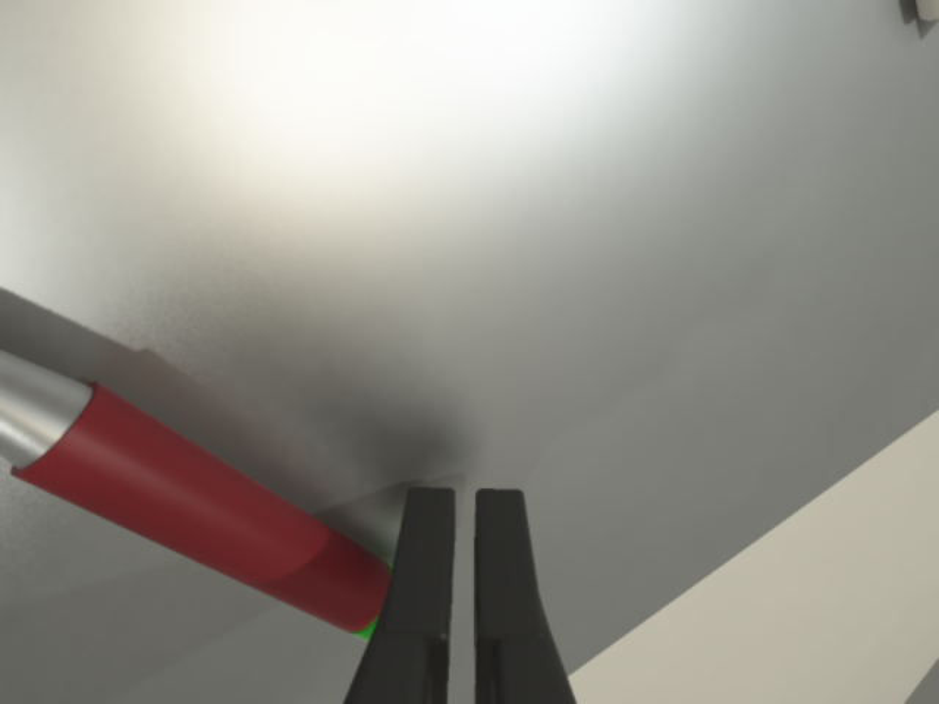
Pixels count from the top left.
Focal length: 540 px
- I'm aiming for the spot at 583,279: left or right from here?
= right
- Is the spot at 530,349 further left than the gripper is? Return a boolean.
= false
- In gripper terms, how much left/right and up/down until the tool tip points at the marker seen at 181,496? Use inches.
= 1.6 left, then 1.0 up
- To center the gripper on the spot at 562,245, go left or right?
= right
